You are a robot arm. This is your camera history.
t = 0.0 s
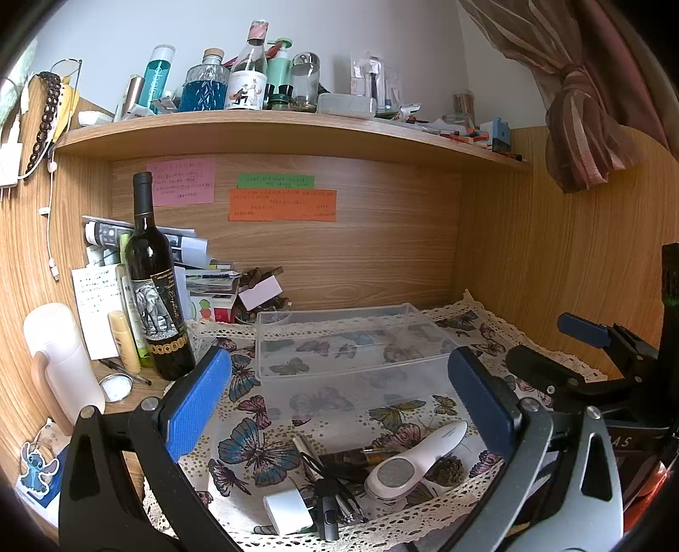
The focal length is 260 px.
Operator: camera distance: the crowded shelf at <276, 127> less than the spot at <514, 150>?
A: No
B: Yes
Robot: B
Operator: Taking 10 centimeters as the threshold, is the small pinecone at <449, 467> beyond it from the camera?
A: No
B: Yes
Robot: B
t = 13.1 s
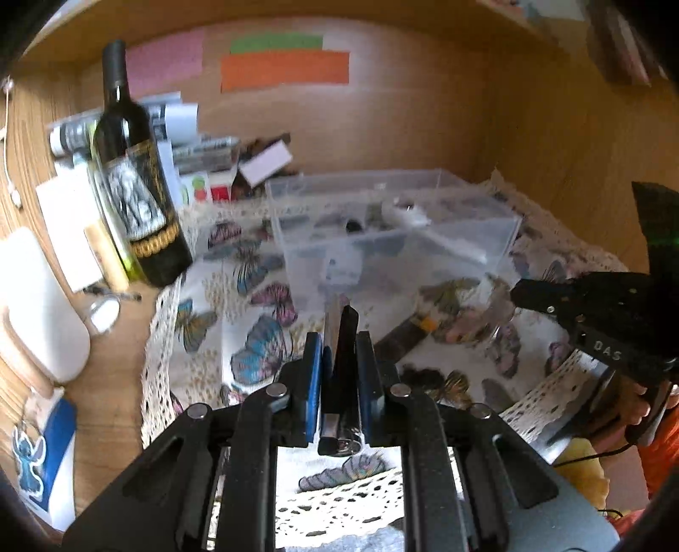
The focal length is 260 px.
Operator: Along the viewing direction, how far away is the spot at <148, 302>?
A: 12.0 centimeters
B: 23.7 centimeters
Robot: B
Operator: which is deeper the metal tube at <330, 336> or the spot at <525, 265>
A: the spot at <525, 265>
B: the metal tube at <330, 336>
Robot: A
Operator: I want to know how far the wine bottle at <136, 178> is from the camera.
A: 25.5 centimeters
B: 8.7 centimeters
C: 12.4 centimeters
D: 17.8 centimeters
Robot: D
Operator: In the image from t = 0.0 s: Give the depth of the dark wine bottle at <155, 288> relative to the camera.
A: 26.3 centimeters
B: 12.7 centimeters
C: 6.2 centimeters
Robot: A
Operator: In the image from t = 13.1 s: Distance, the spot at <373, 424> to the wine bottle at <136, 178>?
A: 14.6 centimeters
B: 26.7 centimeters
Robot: B
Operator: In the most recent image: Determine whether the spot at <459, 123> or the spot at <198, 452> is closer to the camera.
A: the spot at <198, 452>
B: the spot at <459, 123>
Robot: A
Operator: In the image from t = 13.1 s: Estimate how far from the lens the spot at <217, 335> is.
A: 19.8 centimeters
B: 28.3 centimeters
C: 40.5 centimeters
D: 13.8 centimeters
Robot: A
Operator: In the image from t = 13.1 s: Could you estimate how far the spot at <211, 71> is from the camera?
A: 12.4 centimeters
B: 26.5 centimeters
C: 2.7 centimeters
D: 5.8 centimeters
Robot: B
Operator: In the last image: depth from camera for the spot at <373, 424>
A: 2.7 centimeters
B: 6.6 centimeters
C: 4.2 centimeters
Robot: B
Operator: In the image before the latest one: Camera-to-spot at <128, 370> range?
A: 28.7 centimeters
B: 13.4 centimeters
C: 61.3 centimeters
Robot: A
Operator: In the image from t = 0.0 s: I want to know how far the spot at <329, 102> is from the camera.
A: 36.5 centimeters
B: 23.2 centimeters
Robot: B
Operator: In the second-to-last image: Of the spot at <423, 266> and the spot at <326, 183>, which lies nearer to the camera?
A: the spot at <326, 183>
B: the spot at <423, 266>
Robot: A
